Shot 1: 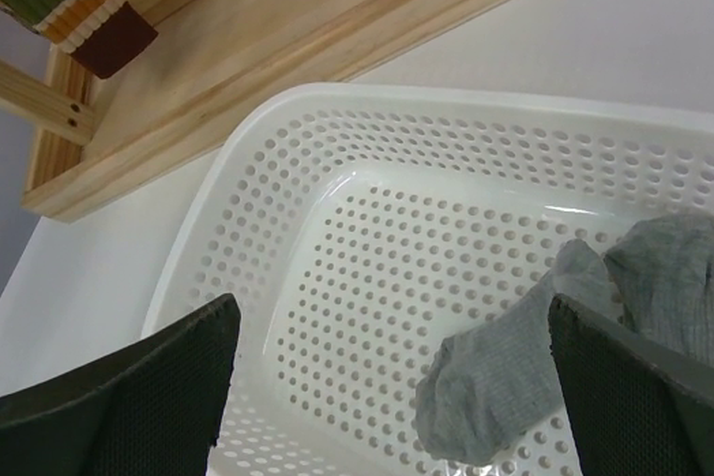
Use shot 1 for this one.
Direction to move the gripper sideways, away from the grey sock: left.
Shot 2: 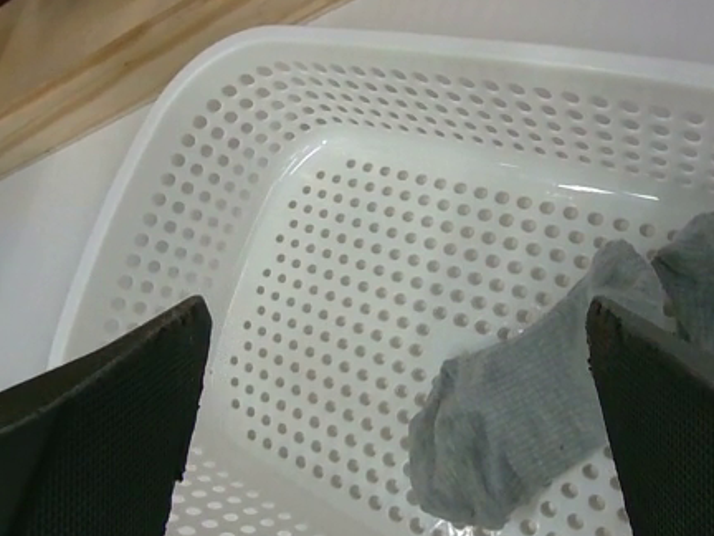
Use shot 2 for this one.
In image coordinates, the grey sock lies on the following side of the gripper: right.
